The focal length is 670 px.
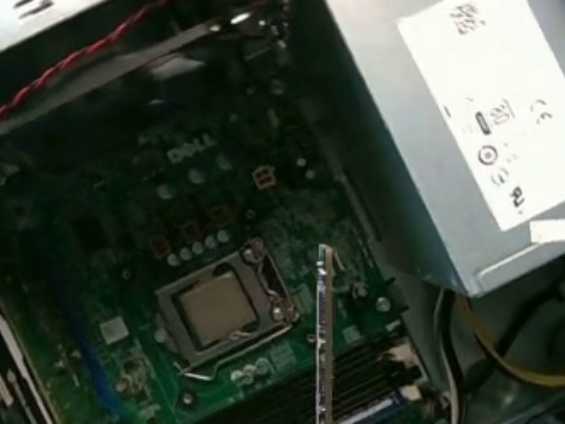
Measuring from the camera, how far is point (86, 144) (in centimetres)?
30.3

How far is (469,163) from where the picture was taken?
0.736 feet

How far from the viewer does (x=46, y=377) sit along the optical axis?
29.6cm

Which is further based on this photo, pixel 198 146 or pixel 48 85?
pixel 198 146

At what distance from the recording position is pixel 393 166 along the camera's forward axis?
245 millimetres

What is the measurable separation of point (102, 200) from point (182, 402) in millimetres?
119

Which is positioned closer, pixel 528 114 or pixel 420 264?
pixel 528 114

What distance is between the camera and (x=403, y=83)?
22.5 centimetres

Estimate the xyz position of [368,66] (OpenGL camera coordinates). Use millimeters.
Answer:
(29, 49, -225)

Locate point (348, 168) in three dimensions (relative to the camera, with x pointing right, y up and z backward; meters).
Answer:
(0.036, 0.024, -0.368)

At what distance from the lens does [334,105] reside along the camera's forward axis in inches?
12.32

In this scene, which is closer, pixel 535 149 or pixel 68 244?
pixel 535 149

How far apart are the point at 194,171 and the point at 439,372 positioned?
173 mm

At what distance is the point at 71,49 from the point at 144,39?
0.079ft

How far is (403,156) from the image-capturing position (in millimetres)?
225

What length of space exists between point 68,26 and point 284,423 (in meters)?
0.23

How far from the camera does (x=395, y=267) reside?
0.37 meters

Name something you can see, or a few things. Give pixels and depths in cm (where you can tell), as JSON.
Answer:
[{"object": "ram", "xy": [322, 367]}, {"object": "grey power supply", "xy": [505, 130], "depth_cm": 22.5}]
